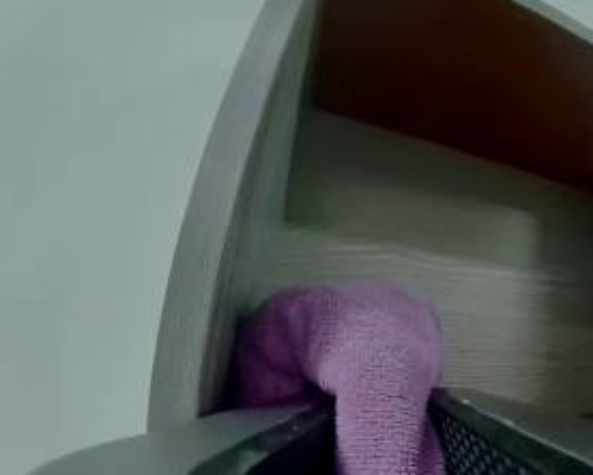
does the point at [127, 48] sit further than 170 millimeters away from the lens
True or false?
True
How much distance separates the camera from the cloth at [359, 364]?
Estimated at 8 centimeters.
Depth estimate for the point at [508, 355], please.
Roughly 20 centimeters.
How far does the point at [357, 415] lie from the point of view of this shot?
Maybe 8 centimeters.
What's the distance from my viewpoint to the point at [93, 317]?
Close to 21 centimeters.
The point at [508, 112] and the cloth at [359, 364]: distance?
It comes to 18 centimeters.
